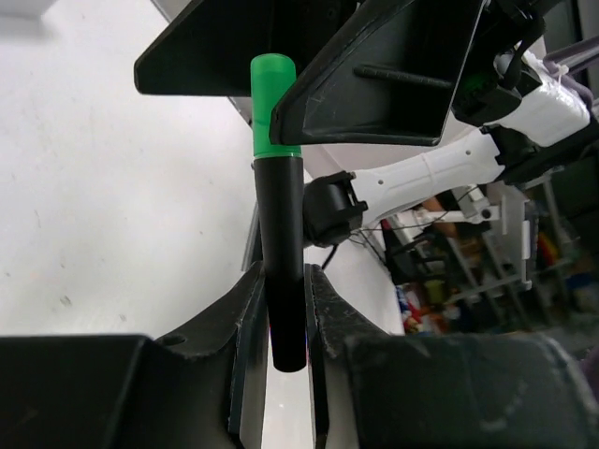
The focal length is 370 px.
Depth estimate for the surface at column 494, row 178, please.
477 millimetres, roughly.

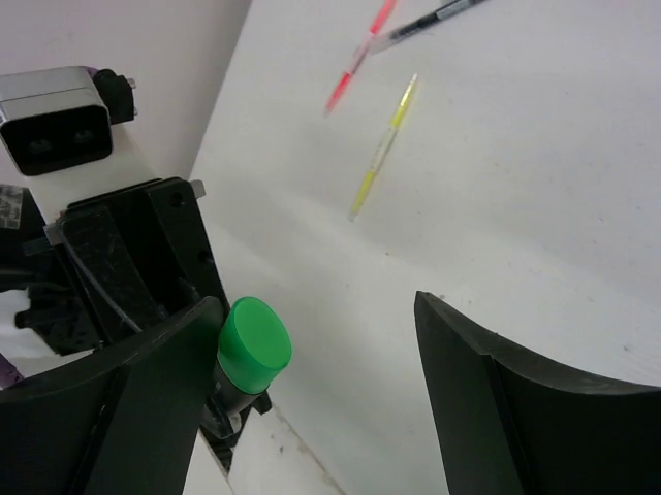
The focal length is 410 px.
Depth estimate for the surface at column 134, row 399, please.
84 millimetres, roughly.

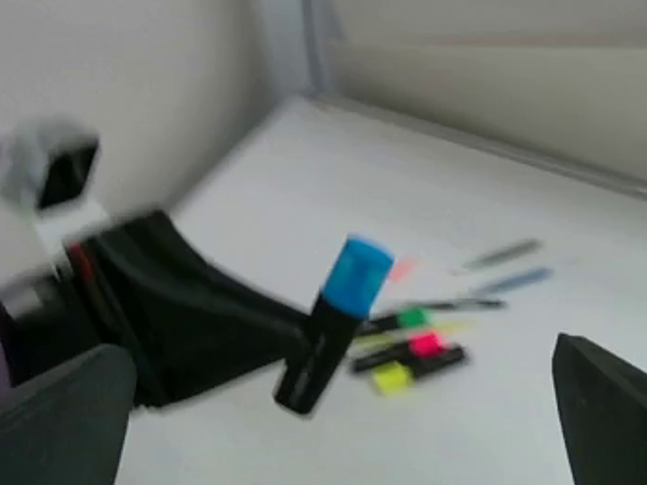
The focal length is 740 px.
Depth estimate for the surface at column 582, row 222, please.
927 millimetres, roughly.

